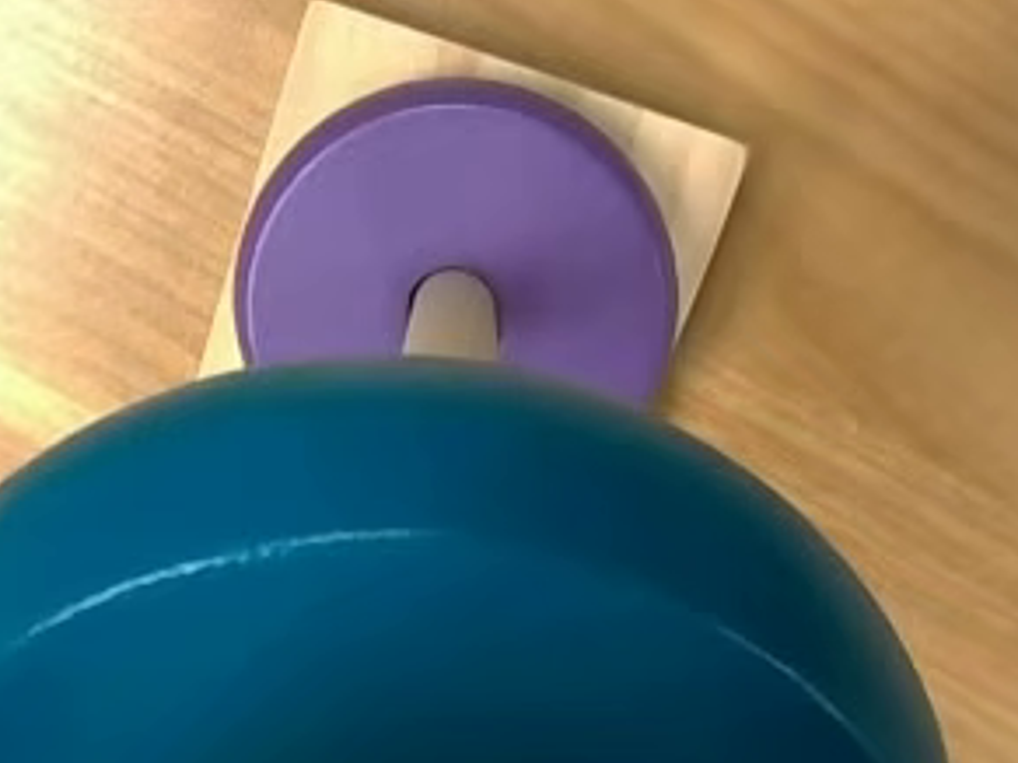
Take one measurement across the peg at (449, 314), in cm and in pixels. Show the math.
Actual size ~ 1.4 cm
Edges: (409, 312), (496, 318)
Size in pixels = sqrt((496 - 409)**2 + (318 - 312)**2) = 87 px
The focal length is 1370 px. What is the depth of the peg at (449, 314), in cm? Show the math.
Distance from the camera = focal length * actual size / size in pixels = 1370 * 1.4 / 87 = 22.0 cm
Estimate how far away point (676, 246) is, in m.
0.25
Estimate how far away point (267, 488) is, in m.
0.07
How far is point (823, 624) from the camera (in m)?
0.08
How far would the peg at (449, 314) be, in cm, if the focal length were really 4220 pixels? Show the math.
Distance from the camera = focal length * actual size / size in pixels = 4220 * 1.4 / 87 = 67.9 cm
